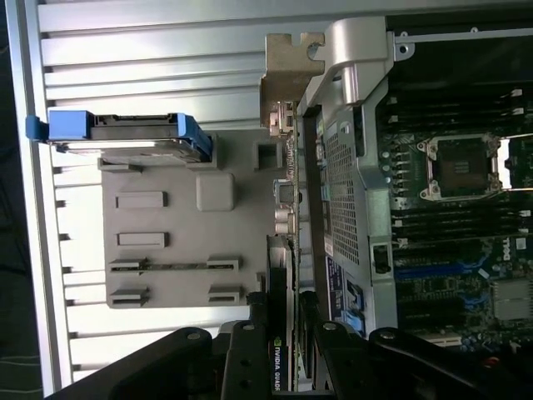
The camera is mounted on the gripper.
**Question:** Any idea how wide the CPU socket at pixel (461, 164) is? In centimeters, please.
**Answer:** 8.2cm.

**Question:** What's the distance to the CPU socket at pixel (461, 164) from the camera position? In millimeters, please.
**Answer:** 377mm.

